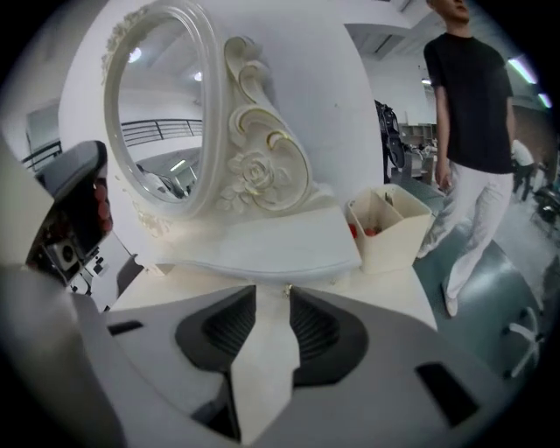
Prompt: In this picture, how far from the camera is the surface at <373, 288>? Roughly is fine. Tell me briefly.
Response: 170 millimetres.

Prompt: How far is the surface at <317, 276> from the raised shelf @ <263, 246>? Roughly is fine. Tell me briefly.
Response: Around 95 millimetres.

Prompt: Depth ordering question: the surface at <208, 192> in front of the raised shelf @ <263, 246> relative to the camera?
Response: No

Prompt: Measure the surface at <208, 192> to the surface at <224, 259>, straight line. Roughly is fine. Tell me briefly.
Response: Roughly 147 millimetres.

Prompt: Give me the depth of the surface at <224, 259>. Roughly is fine. Tell me briefly.
Response: Roughly 208 millimetres.

Prompt: Of the two, the surface at <184, 227> and the surface at <327, 124>, which is closest to the camera? Answer in a sentence.
Response: The surface at <327, 124> is in front.

